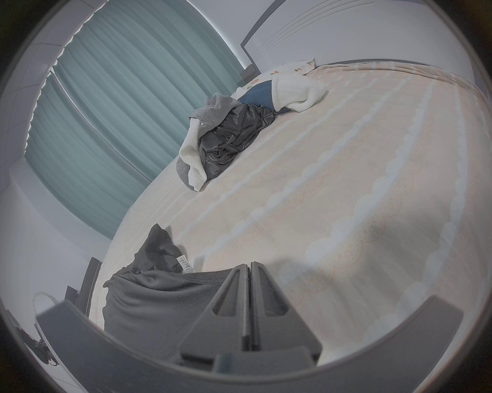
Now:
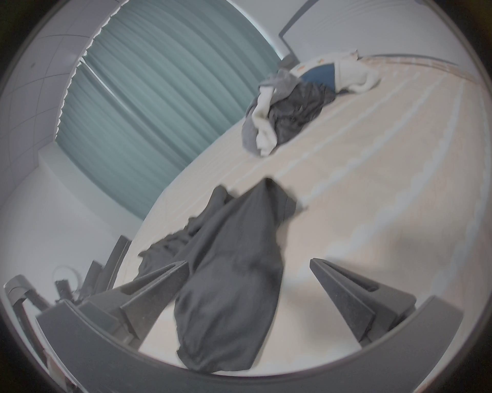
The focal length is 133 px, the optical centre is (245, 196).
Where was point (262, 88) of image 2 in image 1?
[191, 120]
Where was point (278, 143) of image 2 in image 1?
[209, 178]
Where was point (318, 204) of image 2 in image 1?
[214, 261]
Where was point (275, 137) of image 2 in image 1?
[204, 172]
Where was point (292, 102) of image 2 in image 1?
[220, 134]
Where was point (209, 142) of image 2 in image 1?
[173, 157]
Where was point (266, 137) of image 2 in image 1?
[196, 173]
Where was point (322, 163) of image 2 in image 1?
[231, 210]
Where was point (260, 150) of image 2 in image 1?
[191, 186]
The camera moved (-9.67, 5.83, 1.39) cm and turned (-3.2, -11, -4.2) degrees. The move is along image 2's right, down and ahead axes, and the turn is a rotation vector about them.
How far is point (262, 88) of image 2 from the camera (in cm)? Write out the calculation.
Match in image 1: (191, 120)
Lens distortion: too large to triangulate
Depth by eye ~ 25.6 cm
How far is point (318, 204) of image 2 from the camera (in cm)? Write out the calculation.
Match in image 1: (214, 261)
Lens distortion: too large to triangulate
Depth by eye ~ 14.1 cm
